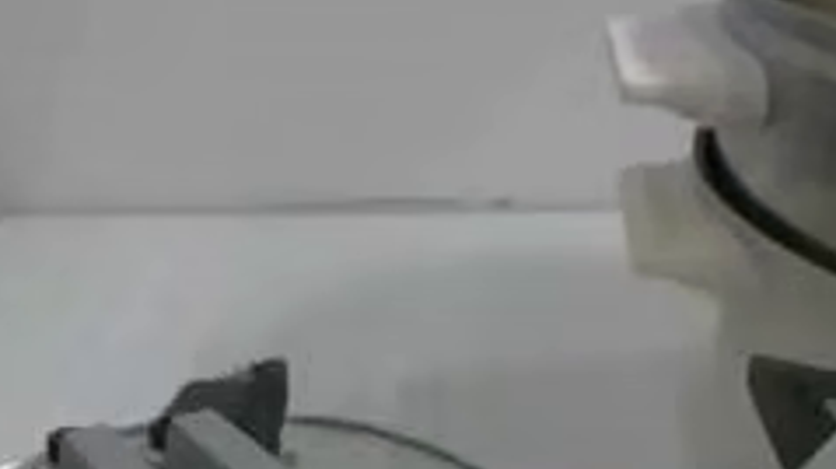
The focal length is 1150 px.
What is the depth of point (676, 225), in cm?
39.4
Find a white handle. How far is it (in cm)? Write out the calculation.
Location: (687, 71)
Edge pixels: (617, 82), (755, 59)
Size in pixels = sqrt((755 - 617)**2 + (82 - 59)**2) = 140 px
Real size ~ 4.3 cm
Depth = focal length * real size / size in pixels = 1150 * 4.3 / 140 = 35.3 cm
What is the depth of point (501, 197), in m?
0.73
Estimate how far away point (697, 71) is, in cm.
35.9
